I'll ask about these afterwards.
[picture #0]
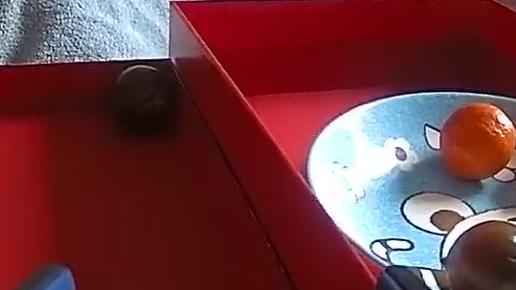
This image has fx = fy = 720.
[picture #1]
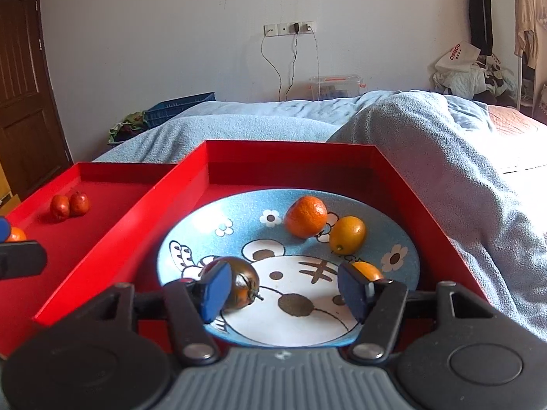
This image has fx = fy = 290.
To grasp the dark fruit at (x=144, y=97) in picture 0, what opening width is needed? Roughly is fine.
4 centimetres
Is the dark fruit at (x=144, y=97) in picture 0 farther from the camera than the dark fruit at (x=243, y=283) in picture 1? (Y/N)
Y
